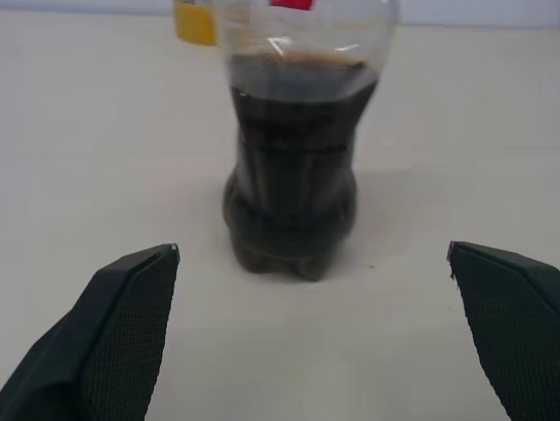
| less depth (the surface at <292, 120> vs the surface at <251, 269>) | The surface at <292, 120>. |
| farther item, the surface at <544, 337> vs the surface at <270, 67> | The surface at <270, 67>. |
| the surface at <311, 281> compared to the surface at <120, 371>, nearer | The surface at <120, 371>. |
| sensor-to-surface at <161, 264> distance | 0.09m. |
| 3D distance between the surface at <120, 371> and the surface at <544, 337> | 0.07m. |
